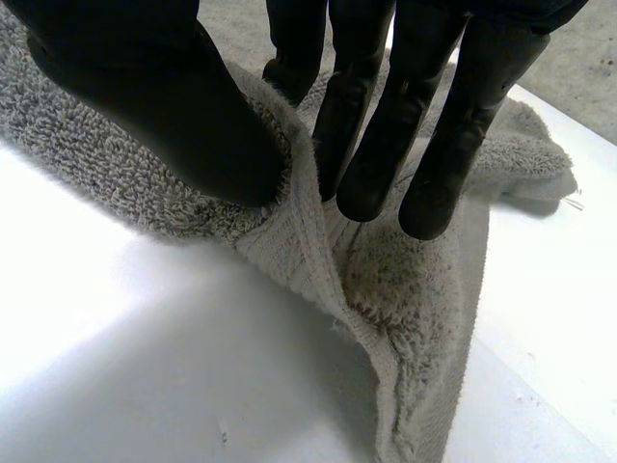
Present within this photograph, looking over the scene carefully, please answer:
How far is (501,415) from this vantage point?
13.7cm

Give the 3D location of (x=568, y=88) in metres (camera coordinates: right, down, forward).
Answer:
(0.378, -0.201, 0.540)

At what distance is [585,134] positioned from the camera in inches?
20.10

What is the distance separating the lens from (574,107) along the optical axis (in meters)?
0.542

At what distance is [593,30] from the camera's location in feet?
1.651

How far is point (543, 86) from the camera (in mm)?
557

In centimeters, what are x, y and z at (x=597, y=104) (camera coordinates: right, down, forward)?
(40.8, -17.3, 52.5)

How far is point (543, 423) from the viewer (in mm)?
140

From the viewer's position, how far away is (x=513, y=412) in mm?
139

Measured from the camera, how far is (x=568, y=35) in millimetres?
521

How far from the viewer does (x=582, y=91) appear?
53.0 centimetres
